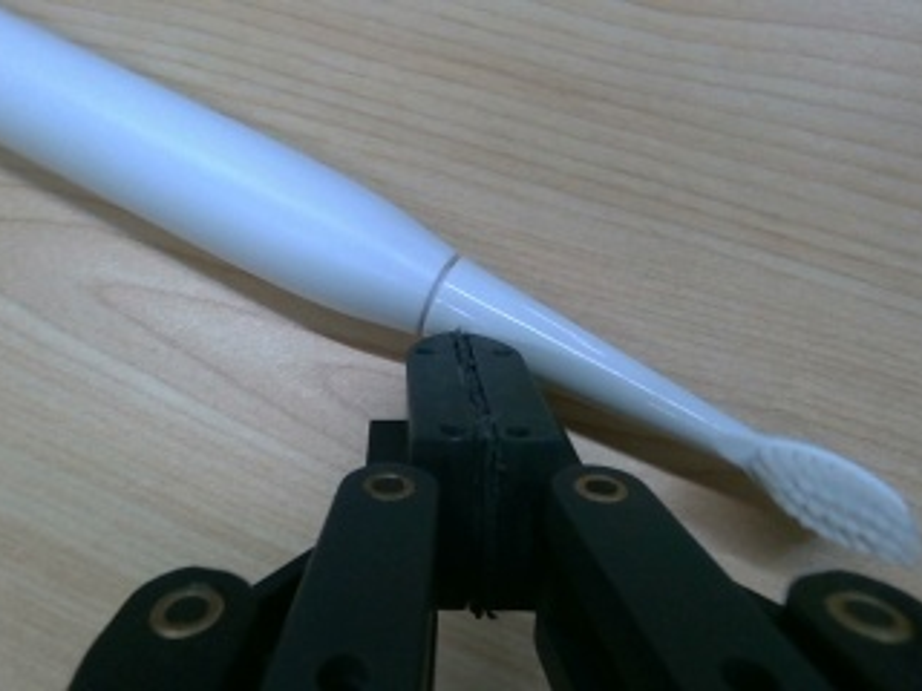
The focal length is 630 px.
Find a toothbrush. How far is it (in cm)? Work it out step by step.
Pixel: (171, 159)
Endpoints: (342, 308), (393, 205)
Span in the image = sqrt((393 - 342)^2 + (308 - 205)^2) = 115 px
Actual span ≈ 2.1 cm
Distance = focal length * actual span / span in the image = 630 * 2.1 / 115 = 11.5 cm
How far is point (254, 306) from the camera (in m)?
0.126
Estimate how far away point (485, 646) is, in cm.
10.1
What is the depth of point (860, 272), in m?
0.123
